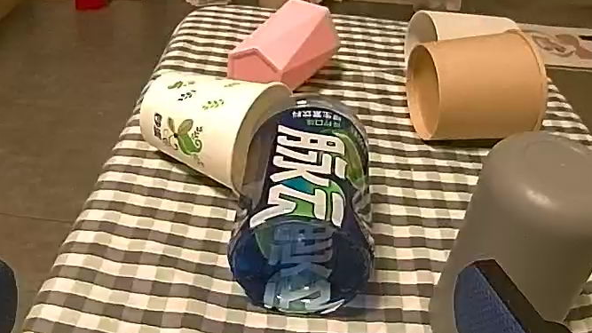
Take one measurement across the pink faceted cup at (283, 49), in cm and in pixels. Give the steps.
Actual size ≈ 5.9 cm
Endpoints: (261, 23), (309, 79)
Apparent size = sqrt((309 - 261)^2 + (79 - 23)^2) = 74 px
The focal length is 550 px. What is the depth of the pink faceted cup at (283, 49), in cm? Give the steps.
Distance = focal length * actual size / apparent size = 550 * 5.9 / 74 = 43.9 cm
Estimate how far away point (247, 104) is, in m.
0.302
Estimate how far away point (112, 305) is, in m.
0.255
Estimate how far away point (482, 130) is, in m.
0.373
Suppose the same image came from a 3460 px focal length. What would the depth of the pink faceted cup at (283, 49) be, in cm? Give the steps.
Distance = focal length * actual size / apparent size = 3460 * 5.9 / 74 = 275.9 cm
